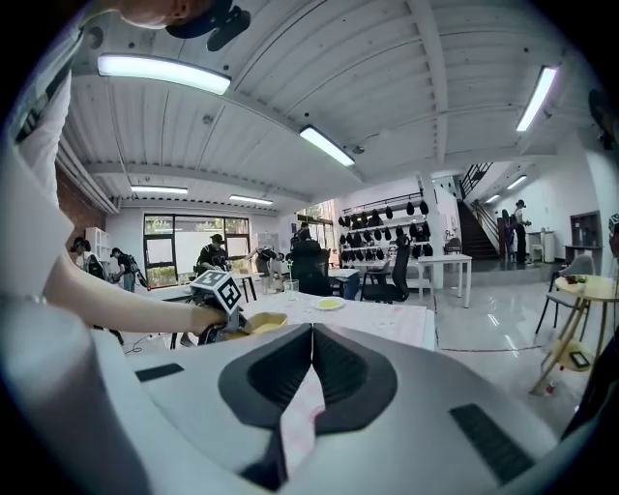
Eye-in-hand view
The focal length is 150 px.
<question>Work out how far the point at (296, 153) is from the camera's viewpoint.</question>
<answer>Looks like 2.52 m.</answer>
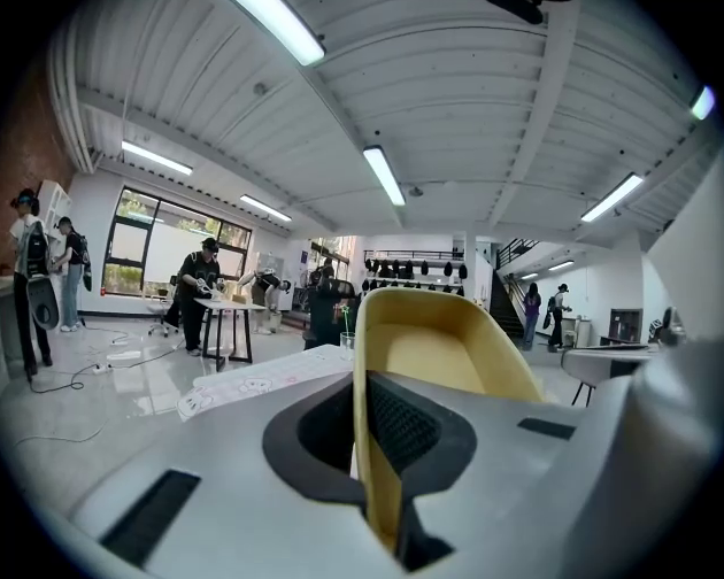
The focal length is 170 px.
<question>Work out how far the point at (378, 162) is from the camera's viewpoint.</question>
<answer>Looks like 1.72 m.</answer>
